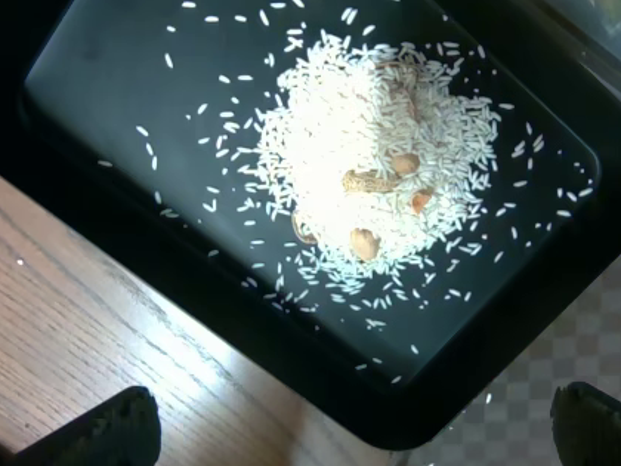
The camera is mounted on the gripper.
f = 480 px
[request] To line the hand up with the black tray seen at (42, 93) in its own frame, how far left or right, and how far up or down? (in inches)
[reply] Left by 5.9 inches, up by 1.4 inches
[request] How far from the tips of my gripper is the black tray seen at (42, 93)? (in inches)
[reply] Roughly 8.9 inches
